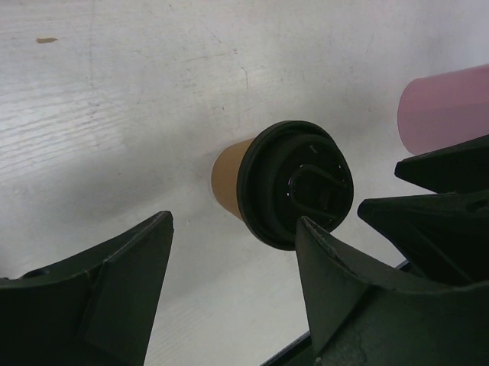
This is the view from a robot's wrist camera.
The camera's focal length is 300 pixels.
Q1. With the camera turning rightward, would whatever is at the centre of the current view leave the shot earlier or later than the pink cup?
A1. Earlier.

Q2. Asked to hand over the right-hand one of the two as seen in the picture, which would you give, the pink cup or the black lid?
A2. The pink cup.

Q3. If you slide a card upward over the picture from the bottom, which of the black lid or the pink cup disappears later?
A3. The pink cup.

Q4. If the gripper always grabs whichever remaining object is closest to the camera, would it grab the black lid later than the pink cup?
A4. No.

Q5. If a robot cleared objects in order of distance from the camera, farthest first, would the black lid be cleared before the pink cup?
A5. No.

